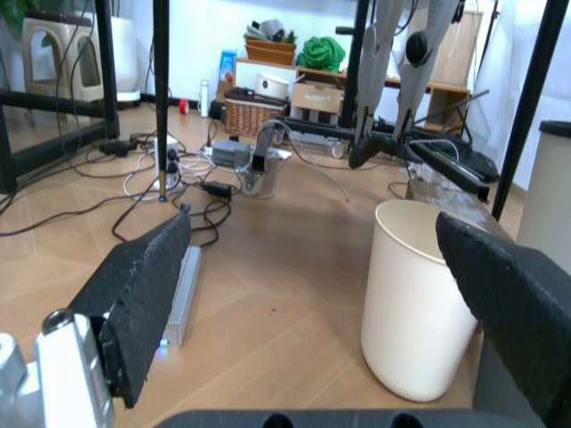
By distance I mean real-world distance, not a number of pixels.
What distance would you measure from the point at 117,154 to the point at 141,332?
63.93 inches

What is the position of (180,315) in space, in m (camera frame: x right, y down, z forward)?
(-0.218, 0.163, 0.614)

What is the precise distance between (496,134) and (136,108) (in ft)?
8.92

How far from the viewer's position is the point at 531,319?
2.96 inches

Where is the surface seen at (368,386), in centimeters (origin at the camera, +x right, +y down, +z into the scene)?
(17.6, 26.5, 58.6)

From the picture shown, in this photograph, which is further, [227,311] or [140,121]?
[140,121]

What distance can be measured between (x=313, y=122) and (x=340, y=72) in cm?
51.7

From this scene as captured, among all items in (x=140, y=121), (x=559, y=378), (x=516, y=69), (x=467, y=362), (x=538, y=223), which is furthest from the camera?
(x=140, y=121)

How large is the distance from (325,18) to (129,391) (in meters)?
2.66

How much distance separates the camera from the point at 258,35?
2.22m

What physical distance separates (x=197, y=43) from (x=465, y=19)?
2.11m

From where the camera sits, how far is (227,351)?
2.017 ft

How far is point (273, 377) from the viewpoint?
0.58 metres

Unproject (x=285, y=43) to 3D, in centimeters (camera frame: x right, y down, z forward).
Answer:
(1.6, -98.0, 221.7)

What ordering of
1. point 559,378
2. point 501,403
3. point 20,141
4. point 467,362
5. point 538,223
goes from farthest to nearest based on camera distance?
point 20,141
point 467,362
point 501,403
point 538,223
point 559,378

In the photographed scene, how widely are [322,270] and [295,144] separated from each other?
1.30 metres

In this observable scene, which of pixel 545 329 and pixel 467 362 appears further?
pixel 467 362

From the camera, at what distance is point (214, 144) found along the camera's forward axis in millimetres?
1527

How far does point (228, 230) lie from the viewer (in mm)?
1016

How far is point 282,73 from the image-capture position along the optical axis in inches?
86.92

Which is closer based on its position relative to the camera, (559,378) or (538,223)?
(559,378)

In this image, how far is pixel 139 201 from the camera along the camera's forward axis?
1.11m

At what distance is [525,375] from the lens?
0.08m
